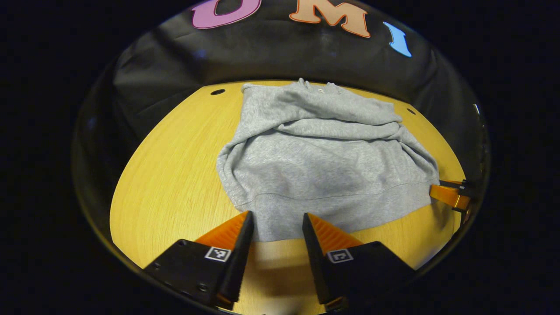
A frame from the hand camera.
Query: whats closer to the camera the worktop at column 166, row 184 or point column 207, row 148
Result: the worktop at column 166, row 184
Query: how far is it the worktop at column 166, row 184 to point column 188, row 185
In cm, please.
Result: 4.7cm
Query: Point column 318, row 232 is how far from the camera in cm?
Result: 9.8cm
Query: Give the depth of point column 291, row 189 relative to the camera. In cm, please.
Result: 16.0cm
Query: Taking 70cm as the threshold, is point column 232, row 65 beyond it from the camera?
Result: nope
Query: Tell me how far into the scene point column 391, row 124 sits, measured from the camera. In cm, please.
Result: 25.2cm
